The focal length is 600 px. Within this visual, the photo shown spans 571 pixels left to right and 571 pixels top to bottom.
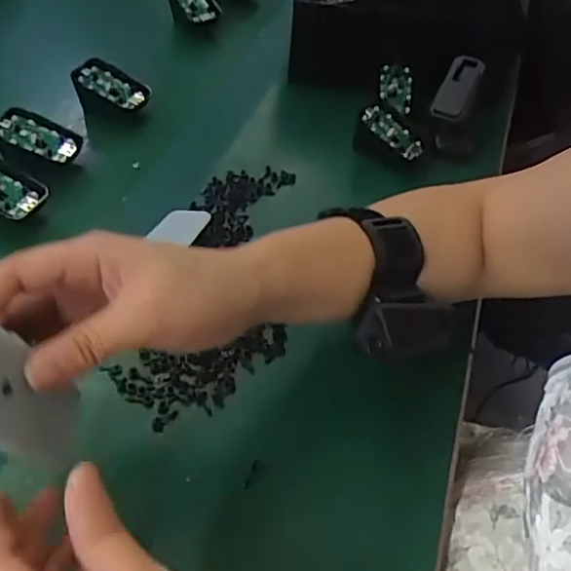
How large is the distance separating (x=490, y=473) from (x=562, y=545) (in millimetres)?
150

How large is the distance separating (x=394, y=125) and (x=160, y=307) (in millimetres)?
355

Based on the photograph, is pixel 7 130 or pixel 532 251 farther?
pixel 7 130

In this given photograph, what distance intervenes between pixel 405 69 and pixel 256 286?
1.278 ft

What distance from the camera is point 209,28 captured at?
0.737m

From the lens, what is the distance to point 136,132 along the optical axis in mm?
593

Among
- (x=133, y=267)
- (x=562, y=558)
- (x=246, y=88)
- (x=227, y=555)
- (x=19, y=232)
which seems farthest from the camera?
(x=246, y=88)

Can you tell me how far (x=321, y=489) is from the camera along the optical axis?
36.1 cm

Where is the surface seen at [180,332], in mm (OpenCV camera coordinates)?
(-49, 22, 281)

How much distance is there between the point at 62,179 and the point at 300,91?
0.777 feet

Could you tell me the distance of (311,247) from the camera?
32.9 centimetres

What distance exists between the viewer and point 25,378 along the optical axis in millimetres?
249

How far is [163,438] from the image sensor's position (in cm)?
36.6

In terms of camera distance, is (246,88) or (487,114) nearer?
(487,114)

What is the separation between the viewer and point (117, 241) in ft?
0.921

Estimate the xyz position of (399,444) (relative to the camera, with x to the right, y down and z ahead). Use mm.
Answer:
(72, 101, 383)

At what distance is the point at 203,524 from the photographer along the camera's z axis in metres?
0.335

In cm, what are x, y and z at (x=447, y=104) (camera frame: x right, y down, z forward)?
(14.7, -16.4, 55.0)

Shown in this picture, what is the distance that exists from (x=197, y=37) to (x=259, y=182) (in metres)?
0.338

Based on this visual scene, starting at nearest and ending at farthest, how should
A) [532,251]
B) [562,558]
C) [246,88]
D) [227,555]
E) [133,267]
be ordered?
[562,558] < [133,267] < [227,555] < [532,251] < [246,88]

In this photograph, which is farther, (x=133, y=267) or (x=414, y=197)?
(x=414, y=197)

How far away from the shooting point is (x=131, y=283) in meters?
0.271
